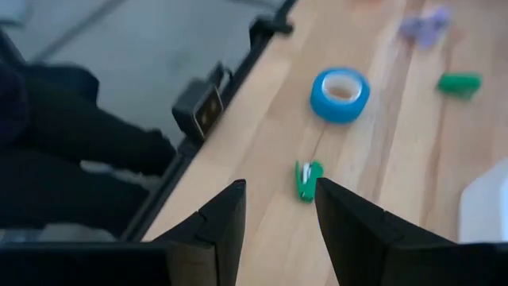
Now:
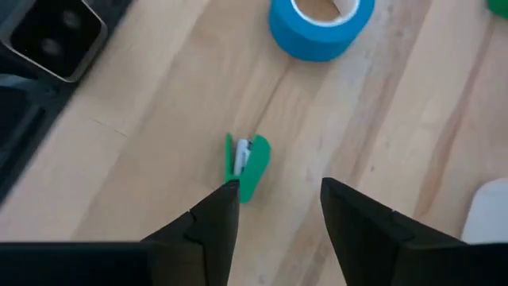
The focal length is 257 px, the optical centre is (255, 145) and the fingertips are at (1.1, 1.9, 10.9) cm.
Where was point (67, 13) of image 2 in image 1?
[213, 103]
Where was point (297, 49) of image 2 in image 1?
[330, 116]
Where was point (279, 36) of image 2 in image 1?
[317, 110]
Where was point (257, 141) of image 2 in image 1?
[314, 166]
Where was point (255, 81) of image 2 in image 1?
[307, 134]
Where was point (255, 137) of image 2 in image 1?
[313, 163]
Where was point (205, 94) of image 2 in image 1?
[279, 143]
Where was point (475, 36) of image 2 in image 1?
[436, 105]
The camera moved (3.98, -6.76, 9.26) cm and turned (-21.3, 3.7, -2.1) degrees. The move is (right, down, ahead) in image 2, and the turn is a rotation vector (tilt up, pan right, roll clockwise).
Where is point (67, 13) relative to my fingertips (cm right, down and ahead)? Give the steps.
Same point in image 1: (213, 103)
Lens distortion: small
Corrected for the turn = (213, 103) rotated by (21.3, -3.7, 2.1) degrees = (192, -11)
Disparity in x = 192 - 67 = 125 px
Pixels from centre = 192 - 255 = -63 px
Depth = (focal length * move right - pixels from centre * move ahead) / disparity = (257 * 3.98 - (-63) * 9.26) / 125 = (1022.86 - (-583.38)) / 125 = 1606.24 / 125 = 12.8 cm
Right of the camera = (x - centre x) * depth / focal length = (67 - 255) * 12.8 / 257 = -9.4 cm
Down from the camera = (y - centre y) * depth / focal length = (13 - 145) * 12.8 / 257 = -6.6 cm
Offset = (right, down, depth) - fingertips = (-9.4, -6.6, 12.8) - (1.1, 1.9, 10.9) = (-10.5, -8.5, 1.9) cm
Is that point where the fingertips would close? no
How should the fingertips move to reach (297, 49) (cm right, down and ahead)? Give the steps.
Same point in image 1: (330, 116)
Lens distortion: small
Corrected for the turn = (330, 116) rotated by (21.3, -3.7, 2.1) degrees = (323, 14)
Disparity in y = 14 - 49 = -35 px
Pixels from centre = 14 - 145 = -131 px
Depth = (focal length * move down - pixels from centre * move ahead) / disparity = (257 * (-6.76) - (-131) * 9.26) / (-35) = (-1737.32 - (-1213.06)) / (-35) = -524.26 / (-35) = 15.0 cm
Right of the camera = (x - centre x) * depth / focal length = (297 - 255) * 15.0 / 257 = 2.5 cm
Down from the camera = (y - centre y) * depth / focal length = (49 - 145) * 15.0 / 257 = -5.6 cm
Offset = (right, down, depth) - fingertips = (2.5, -5.6, 15.0) - (1.1, 1.9, 10.9) = (1.4, -7.5, 4.1) cm
Is that point where the fingertips would close? no
